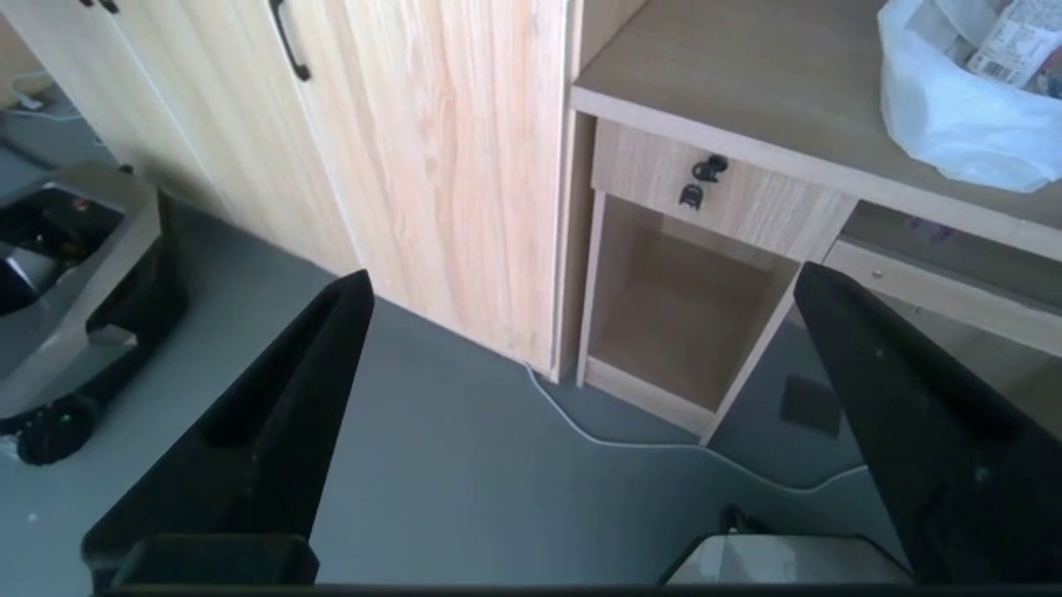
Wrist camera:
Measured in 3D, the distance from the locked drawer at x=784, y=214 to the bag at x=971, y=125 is 18 centimeters.
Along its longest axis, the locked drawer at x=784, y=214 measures 29 centimeters.
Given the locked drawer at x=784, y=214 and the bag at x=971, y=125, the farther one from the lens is the locked drawer.
